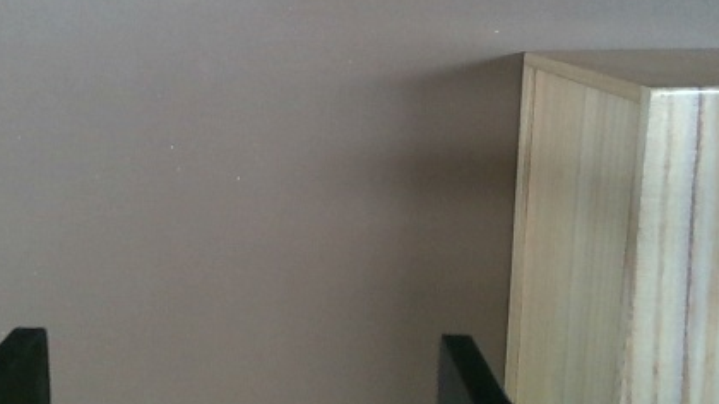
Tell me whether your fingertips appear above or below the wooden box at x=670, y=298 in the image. below
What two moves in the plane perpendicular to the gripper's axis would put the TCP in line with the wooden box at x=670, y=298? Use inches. right: 9.2 inches, down: 2.3 inches
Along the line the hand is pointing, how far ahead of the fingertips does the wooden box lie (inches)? about 8.4 inches
